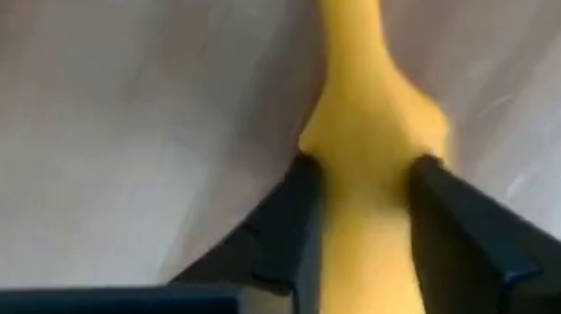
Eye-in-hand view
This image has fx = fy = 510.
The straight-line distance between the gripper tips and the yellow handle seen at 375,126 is 0.021 m.
